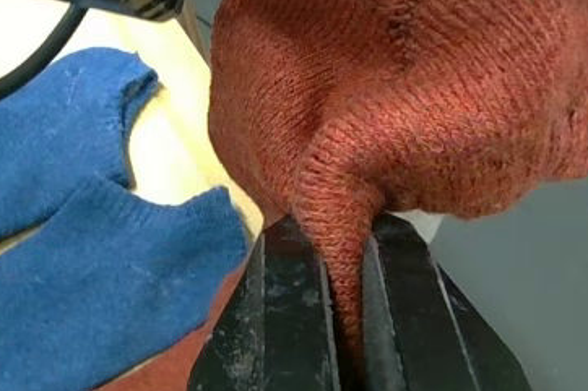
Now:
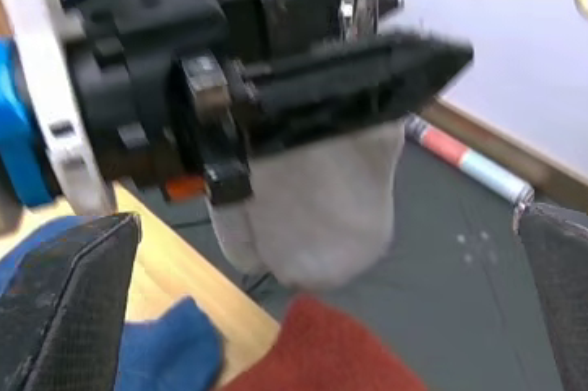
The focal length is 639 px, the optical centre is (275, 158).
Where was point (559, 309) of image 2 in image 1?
on the gripper
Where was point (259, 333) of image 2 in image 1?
hidden
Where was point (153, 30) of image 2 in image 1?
out of view
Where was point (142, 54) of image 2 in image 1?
out of view
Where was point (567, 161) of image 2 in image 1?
out of view
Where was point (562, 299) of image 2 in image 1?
on the gripper
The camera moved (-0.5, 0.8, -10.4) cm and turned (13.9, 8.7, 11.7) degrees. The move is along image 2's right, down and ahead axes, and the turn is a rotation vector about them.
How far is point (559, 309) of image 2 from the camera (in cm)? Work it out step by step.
In image 1: it moves with the camera, so can't triangulate
Depth ≈ 9.2 cm
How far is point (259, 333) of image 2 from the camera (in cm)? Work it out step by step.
In image 1: hidden, so can't triangulate
Depth ≈ 36.8 cm
